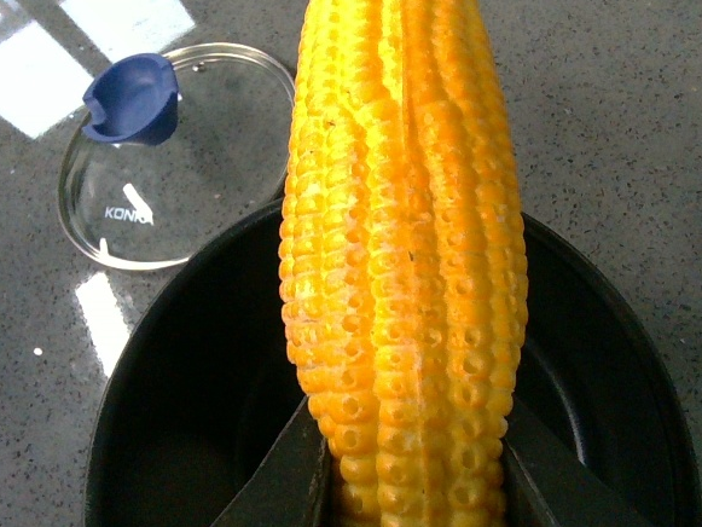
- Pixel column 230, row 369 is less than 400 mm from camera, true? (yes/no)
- yes
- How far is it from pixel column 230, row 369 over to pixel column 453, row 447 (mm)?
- 154 mm
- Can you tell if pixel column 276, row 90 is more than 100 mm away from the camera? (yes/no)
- yes
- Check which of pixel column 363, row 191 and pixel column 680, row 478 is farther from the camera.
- I think pixel column 680, row 478.
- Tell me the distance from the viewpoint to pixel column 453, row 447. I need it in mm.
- It's roughly 70 mm from the lens.
